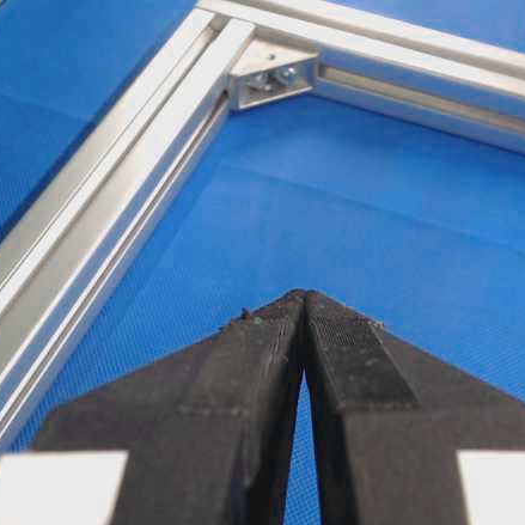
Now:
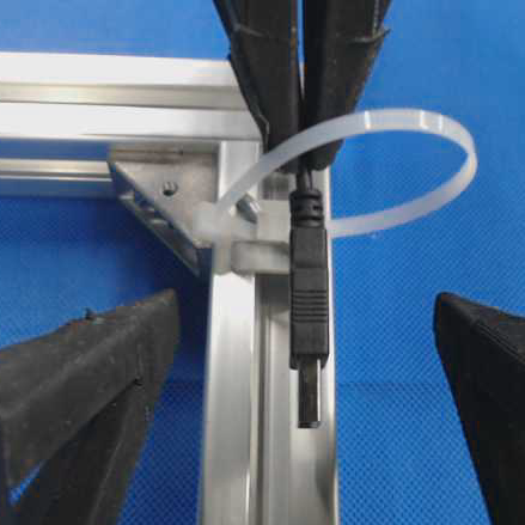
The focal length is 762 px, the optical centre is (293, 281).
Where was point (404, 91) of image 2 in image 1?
out of view
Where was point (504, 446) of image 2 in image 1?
on the gripper
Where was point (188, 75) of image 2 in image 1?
out of view
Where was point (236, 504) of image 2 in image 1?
out of view
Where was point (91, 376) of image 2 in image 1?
on the gripper
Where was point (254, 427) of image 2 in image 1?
out of view
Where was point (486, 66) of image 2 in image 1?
out of view
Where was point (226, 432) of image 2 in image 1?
out of view
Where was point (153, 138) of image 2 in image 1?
out of view
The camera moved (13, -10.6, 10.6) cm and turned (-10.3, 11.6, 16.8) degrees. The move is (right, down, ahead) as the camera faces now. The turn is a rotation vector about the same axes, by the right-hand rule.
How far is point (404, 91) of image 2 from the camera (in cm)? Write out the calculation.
Same point in image 1: out of view, so can't triangulate
Estimated depth ≈ 25.3 cm
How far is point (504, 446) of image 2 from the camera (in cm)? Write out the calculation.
Same point in image 1: it moves with the camera, so can't triangulate
Estimated depth ≈ 12.4 cm
